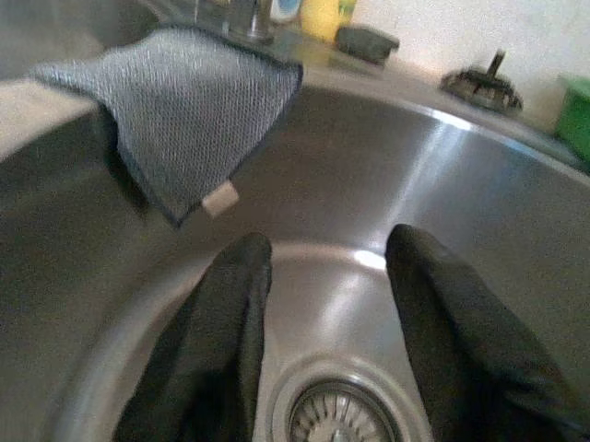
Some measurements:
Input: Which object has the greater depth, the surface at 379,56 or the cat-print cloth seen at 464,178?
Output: No cat-print cloth in this image.
